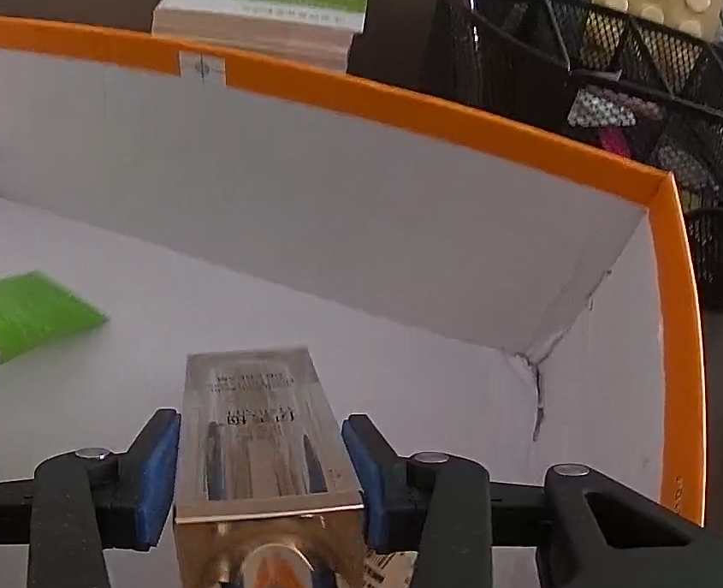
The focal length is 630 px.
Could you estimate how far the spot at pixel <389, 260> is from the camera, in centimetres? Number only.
22.2
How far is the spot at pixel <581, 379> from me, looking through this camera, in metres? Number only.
0.202
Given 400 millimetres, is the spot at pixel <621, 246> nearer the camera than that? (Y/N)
Y
